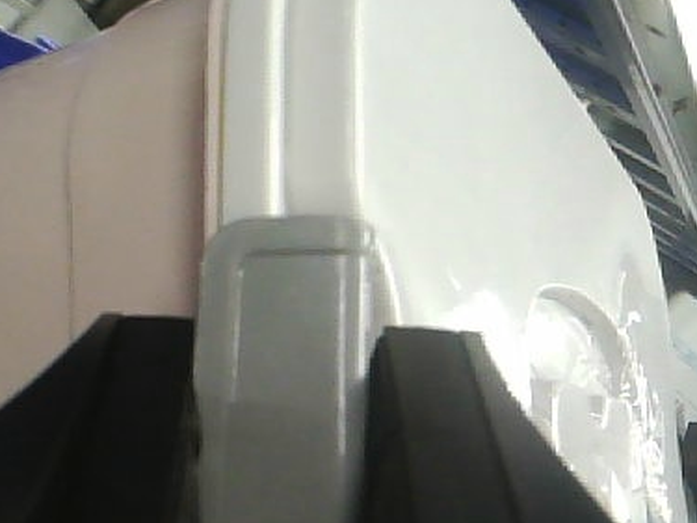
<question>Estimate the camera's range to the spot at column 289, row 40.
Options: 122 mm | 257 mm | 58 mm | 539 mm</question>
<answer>122 mm</answer>
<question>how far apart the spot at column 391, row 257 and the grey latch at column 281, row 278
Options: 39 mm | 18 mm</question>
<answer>39 mm</answer>
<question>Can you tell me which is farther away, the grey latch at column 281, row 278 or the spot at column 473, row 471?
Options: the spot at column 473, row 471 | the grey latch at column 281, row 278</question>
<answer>the grey latch at column 281, row 278</answer>
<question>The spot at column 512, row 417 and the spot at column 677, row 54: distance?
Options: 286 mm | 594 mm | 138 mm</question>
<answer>594 mm</answer>
